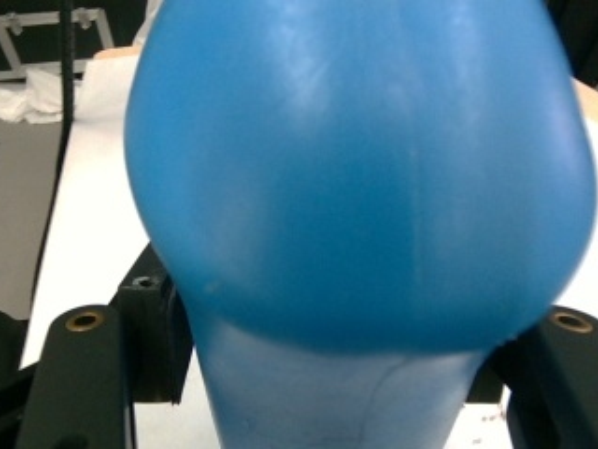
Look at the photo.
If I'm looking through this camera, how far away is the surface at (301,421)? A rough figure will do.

It's roughly 7 cm from the lens.

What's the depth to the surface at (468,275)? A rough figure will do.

It's about 5 cm away.

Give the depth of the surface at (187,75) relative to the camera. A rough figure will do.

5 cm from the camera.

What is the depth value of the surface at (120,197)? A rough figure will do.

About 32 cm from the camera.

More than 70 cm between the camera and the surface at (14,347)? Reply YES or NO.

NO

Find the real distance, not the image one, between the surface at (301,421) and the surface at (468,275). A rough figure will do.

approx 4 cm

